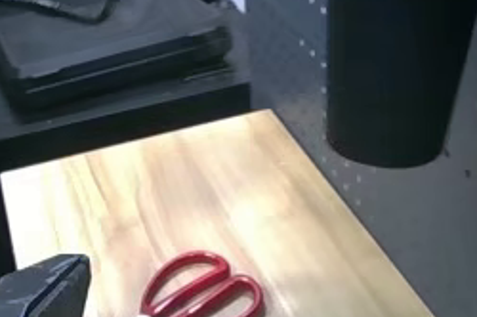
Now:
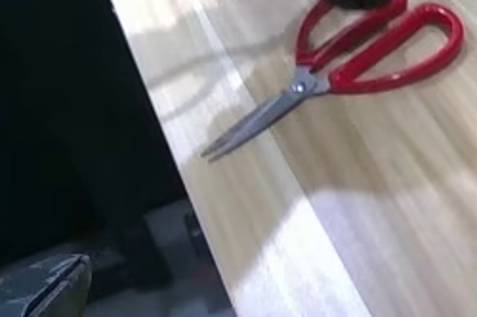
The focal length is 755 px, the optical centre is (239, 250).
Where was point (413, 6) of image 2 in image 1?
[233, 274]
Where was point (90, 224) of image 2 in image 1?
out of view
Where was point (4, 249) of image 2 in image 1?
out of view
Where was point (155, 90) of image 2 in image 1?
out of view
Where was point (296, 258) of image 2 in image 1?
out of view
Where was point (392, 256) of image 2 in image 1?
out of view
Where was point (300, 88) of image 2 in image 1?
out of view
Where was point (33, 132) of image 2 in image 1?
out of view
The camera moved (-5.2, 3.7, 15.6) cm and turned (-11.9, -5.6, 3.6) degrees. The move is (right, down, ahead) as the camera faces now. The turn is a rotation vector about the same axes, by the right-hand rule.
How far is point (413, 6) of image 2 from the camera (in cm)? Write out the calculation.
Same point in image 1: (233, 274)
Lens distortion: small
Corrected for the turn = (233, 274) rotated by (11.9, 5.6, -3.6) degrees = (304, 114)
Shift in x = 304 - 413 = -109 px
Pixels from centre = 304 - 239 = 65 px
Depth = (focal length * move right - pixels from centre * move ahead) / shift = (755 * (-5.2) - 65 * 15.6) / (-109) = (-3926 - 1014) / (-109) = -4940 / (-109) = 45.3 cm
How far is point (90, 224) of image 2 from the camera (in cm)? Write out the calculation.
Same point in image 1: out of view, so can't triangulate
Estimated depth ≈ 117.0 cm
